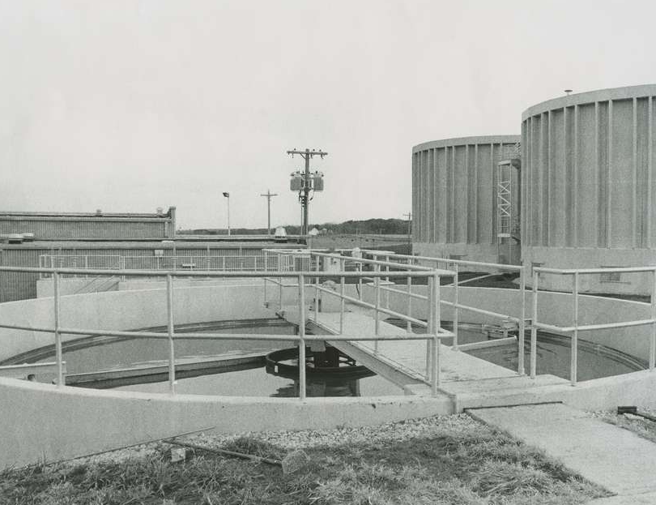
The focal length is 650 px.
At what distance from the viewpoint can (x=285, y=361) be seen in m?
11.2

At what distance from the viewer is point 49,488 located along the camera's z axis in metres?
3.89

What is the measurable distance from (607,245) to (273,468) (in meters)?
16.9

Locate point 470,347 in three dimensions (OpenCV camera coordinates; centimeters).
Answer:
(161, 107, 734)

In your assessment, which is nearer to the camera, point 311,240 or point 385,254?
point 385,254

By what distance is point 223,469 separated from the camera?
4.04 metres

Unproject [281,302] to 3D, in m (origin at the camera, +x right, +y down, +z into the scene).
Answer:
(-0.76, 0.82, 10.65)

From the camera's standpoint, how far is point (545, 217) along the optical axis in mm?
21028

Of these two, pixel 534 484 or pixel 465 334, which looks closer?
pixel 534 484

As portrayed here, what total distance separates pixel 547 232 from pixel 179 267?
1580 cm

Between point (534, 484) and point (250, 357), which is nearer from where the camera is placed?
point (534, 484)

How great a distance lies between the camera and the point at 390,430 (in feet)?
16.1

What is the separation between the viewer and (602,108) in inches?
738

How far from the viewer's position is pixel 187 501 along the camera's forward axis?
3.65 meters

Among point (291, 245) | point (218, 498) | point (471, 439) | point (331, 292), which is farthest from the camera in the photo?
point (291, 245)

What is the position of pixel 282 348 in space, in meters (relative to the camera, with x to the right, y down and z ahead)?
(-0.88, 1.84, 12.52)

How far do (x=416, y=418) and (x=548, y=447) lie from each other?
115 cm

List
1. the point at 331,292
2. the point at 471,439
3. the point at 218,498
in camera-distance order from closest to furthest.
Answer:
the point at 218,498
the point at 471,439
the point at 331,292

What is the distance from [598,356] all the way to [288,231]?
177 ft

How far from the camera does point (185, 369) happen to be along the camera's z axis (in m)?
10.6

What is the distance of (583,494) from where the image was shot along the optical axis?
11.6ft

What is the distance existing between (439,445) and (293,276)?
170 centimetres

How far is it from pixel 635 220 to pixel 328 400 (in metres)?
15.7
